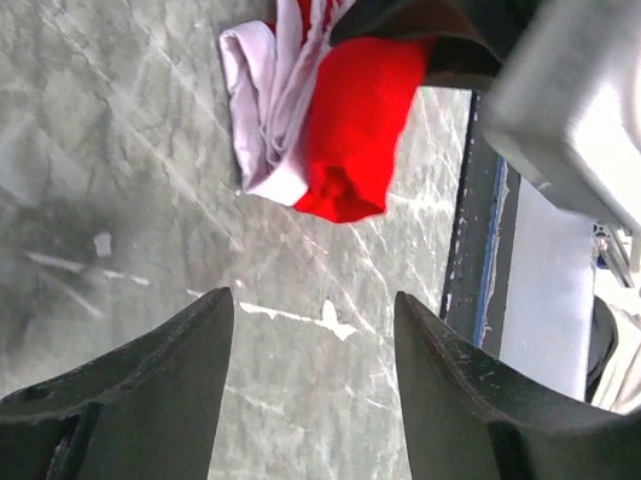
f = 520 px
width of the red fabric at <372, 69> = 0.036m.
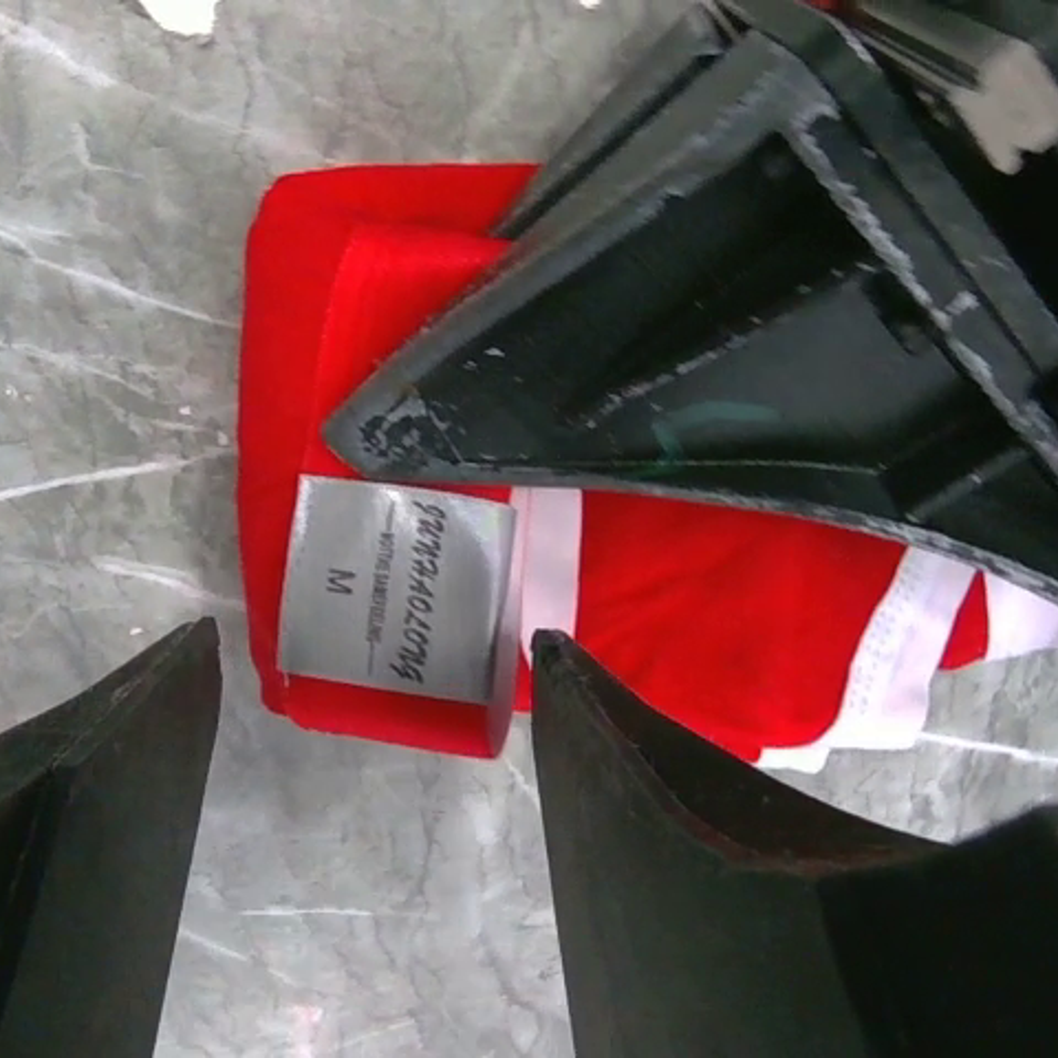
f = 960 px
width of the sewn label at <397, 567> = 0.034m.
